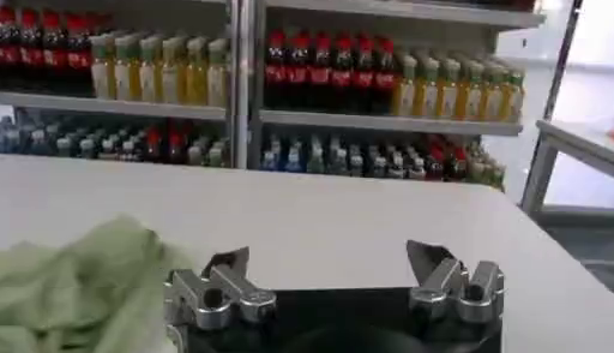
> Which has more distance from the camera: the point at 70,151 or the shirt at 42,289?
The point at 70,151
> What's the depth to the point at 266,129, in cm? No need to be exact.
153 cm
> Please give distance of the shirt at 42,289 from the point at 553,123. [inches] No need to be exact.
51 in
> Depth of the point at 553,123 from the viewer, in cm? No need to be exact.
115 cm
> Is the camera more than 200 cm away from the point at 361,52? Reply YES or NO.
NO
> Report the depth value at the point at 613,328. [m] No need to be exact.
0.34 m
